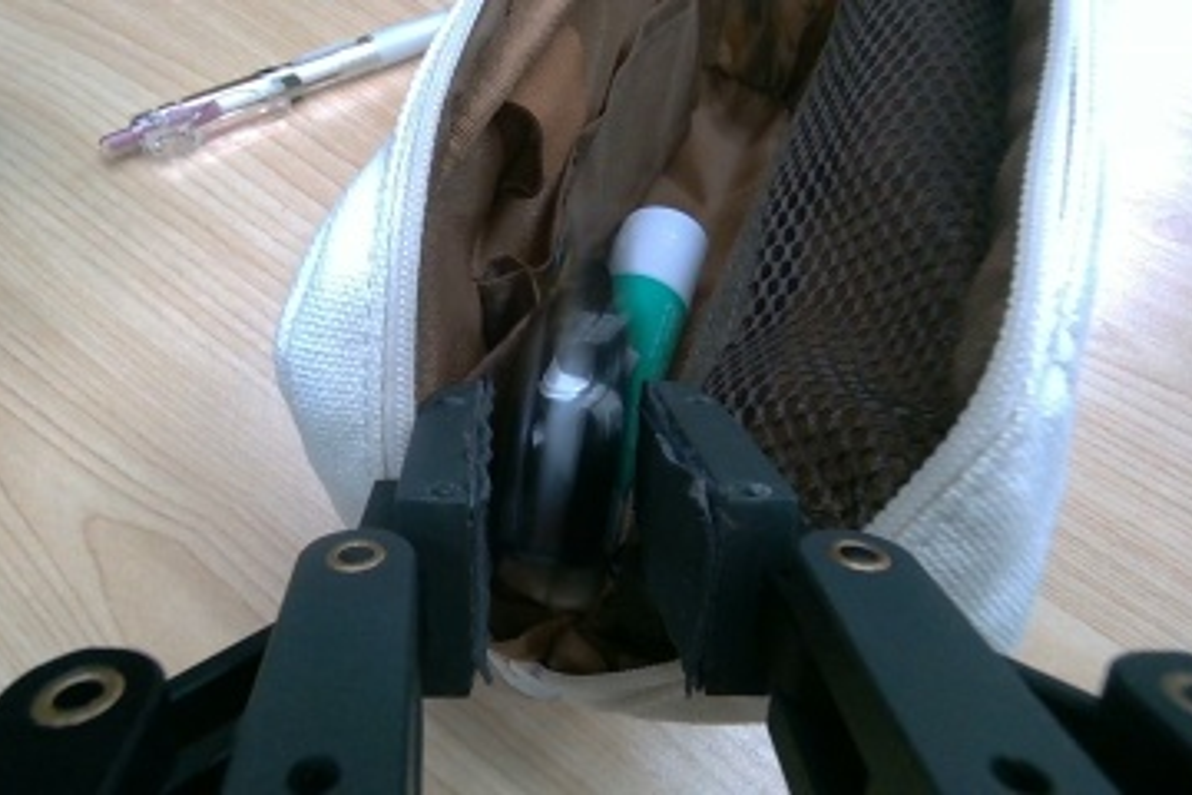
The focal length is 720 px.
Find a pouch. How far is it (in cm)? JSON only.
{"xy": [865, 130], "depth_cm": 13.7}
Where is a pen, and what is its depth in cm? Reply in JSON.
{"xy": [167, 130], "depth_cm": 23.0}
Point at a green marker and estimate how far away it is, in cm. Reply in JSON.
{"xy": [660, 243], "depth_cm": 18.5}
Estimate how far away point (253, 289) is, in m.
0.21
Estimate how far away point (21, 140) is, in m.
0.23
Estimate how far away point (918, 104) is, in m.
0.13
